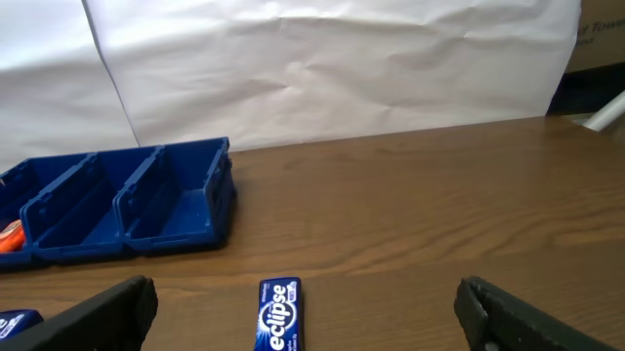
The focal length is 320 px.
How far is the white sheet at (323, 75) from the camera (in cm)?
57.1
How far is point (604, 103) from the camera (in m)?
0.738
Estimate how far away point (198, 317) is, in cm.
29.7
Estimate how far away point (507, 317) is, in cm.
7.7
